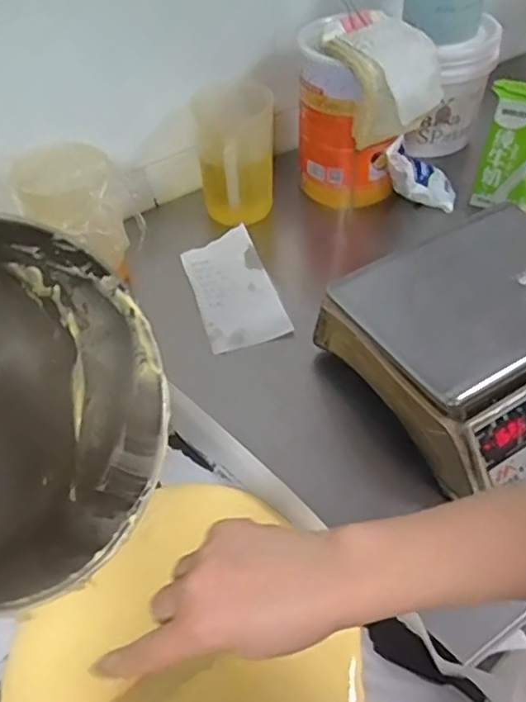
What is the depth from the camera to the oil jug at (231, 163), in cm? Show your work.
Edges: (228, 82), (249, 225)
Physical size parallel to the image plane ≈ 22.9 cm
Size in the image = sqrt((249 - 228)^2 + (225 - 82)^2) = 145 px
Focal length ≈ 640 px
Depth = focal length * physical size / size in the image = 640 * 22.9 / 145 = 101.1 cm
